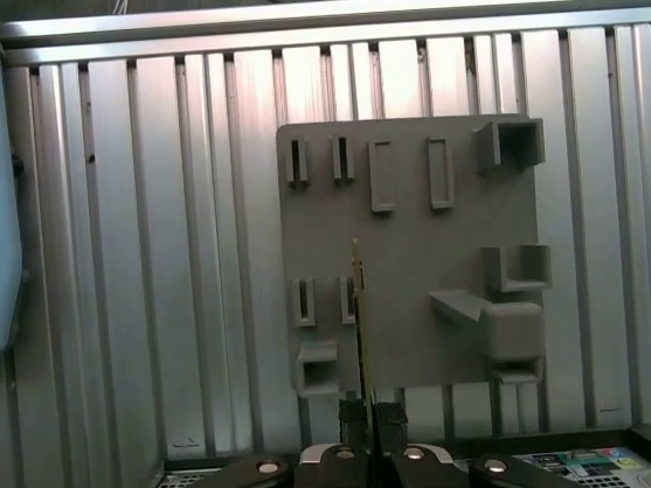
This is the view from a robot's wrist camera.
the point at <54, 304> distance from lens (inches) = 15
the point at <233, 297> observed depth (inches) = 15
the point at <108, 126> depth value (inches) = 15
